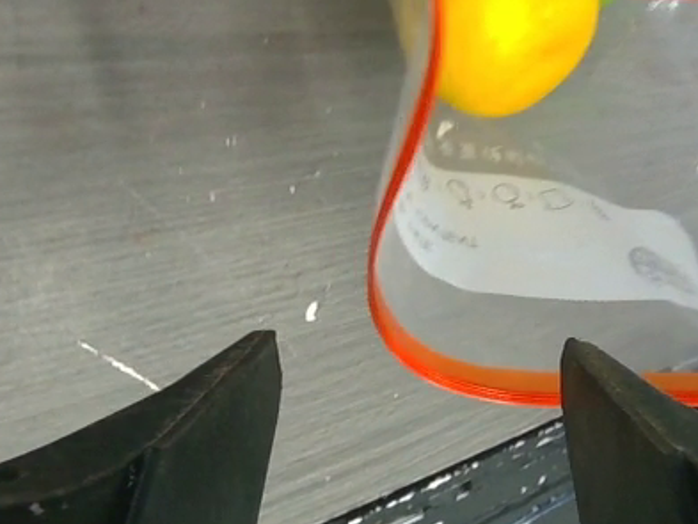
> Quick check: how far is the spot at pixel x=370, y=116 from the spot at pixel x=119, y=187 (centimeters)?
Around 10.9 cm, point to point.
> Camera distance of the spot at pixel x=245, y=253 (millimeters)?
Close to 296 mm.
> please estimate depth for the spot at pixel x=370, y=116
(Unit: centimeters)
That's 30.9 cm.
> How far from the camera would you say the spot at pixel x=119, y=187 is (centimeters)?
Approximately 26.4 cm.
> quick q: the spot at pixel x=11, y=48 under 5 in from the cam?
no
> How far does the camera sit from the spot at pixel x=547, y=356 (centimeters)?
I'd say 40.4 cm.
